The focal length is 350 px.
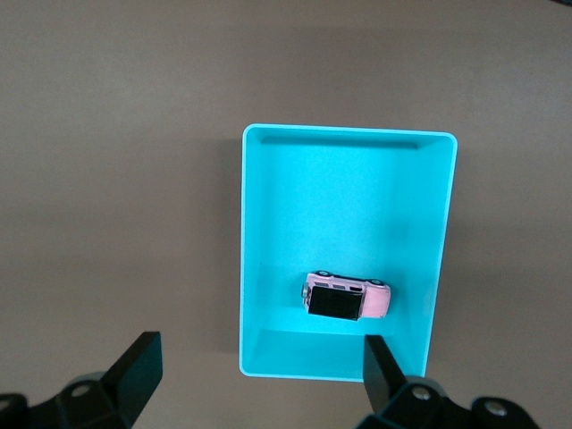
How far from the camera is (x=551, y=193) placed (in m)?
0.487

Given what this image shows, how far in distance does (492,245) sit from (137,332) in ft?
1.845

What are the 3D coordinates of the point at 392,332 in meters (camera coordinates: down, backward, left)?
(0.180, -0.534, -0.162)

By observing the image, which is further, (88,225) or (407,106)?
(88,225)

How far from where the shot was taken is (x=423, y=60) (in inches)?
17.99

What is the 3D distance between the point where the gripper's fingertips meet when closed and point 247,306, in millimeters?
297

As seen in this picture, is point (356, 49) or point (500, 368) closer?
point (356, 49)

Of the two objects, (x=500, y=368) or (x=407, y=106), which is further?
(x=500, y=368)

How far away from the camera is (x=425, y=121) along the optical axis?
18.62 inches

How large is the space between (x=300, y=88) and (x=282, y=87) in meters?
0.024

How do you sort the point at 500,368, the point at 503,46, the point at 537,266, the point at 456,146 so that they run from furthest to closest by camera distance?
the point at 500,368
the point at 537,266
the point at 503,46
the point at 456,146

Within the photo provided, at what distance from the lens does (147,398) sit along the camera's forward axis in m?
0.136

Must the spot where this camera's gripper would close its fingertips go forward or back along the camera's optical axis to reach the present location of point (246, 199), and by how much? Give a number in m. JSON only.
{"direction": "forward", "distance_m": 0.248}

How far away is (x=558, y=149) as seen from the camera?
475 mm

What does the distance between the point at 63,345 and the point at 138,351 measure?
1.816 feet

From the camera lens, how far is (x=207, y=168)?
0.494 meters

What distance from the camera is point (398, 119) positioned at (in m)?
0.473

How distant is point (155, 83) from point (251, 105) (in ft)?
0.446

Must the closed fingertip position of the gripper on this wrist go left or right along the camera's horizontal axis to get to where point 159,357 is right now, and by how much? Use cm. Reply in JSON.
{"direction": "left", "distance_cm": 4.5}

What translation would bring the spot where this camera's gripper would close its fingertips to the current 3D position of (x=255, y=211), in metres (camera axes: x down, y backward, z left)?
(-0.066, -0.304, 0.034)

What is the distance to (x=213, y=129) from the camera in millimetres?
483

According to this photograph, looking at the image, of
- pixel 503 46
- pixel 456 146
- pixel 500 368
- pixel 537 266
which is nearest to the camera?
pixel 456 146

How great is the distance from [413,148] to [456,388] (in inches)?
15.40

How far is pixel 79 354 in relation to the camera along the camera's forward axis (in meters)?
0.562

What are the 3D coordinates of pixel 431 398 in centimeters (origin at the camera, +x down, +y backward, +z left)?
(5.4, -10.1, -4.2)

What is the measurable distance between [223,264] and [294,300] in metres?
0.121

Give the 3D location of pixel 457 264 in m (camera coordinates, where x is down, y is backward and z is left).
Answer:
(0.072, -0.512, -0.251)
